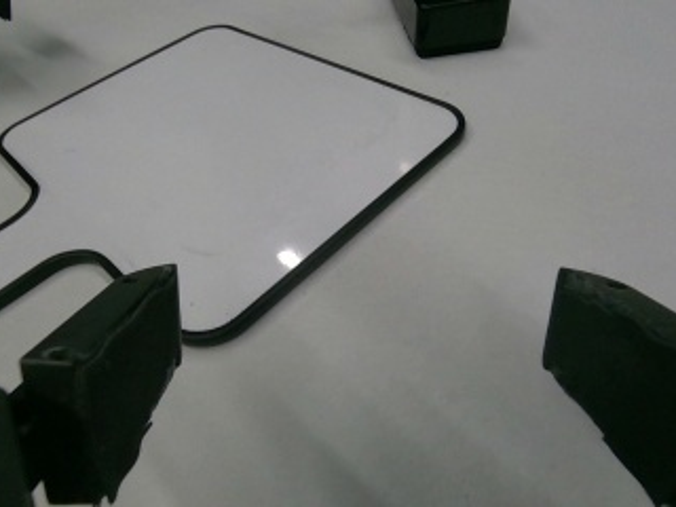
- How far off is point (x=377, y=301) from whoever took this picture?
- 16 cm.
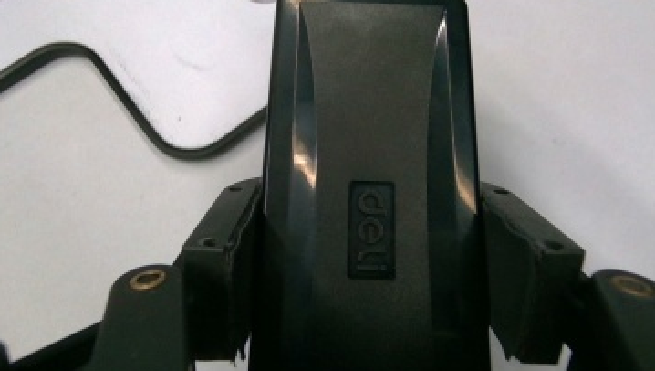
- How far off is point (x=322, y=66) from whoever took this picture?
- 8 cm.
